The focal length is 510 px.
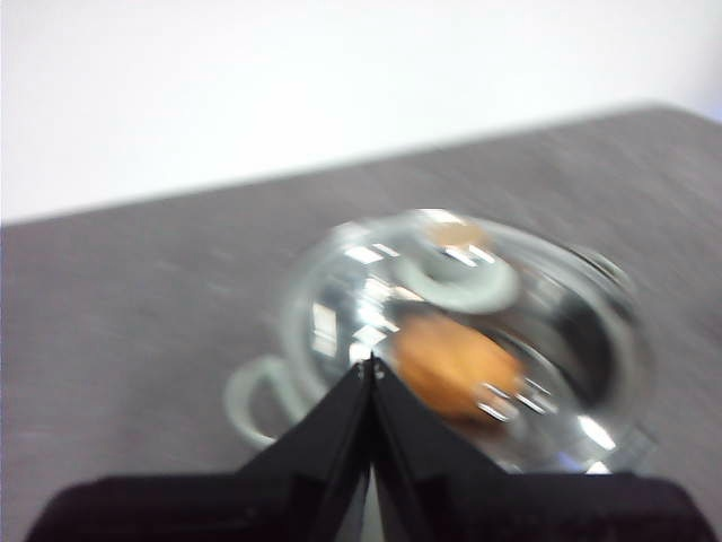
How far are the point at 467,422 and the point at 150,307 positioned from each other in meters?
0.366

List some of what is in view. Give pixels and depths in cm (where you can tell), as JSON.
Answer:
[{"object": "potato", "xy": [457, 366], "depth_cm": 35.6}, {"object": "lid", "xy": [474, 328]}]

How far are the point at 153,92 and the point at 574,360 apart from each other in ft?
1.994

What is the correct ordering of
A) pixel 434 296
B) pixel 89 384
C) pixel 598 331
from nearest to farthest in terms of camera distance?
pixel 434 296 < pixel 598 331 < pixel 89 384

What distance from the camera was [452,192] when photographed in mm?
748

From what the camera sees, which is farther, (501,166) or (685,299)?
(501,166)

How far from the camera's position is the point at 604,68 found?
0.984 m

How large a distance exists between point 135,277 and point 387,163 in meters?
0.419

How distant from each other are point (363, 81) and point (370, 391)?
758 mm

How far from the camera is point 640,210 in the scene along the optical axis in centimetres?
70.0

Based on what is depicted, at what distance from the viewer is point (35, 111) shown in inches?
24.96

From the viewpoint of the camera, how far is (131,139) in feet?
2.308

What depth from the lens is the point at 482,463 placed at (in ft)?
0.266

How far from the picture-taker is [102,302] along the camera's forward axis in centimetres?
56.1

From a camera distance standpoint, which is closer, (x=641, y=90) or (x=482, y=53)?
(x=482, y=53)

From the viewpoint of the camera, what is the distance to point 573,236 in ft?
2.138

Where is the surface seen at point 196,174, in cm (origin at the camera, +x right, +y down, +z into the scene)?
(-25.9, -14.7, 77.2)

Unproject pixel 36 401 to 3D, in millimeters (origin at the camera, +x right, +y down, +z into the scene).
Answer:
(-291, 113, 450)
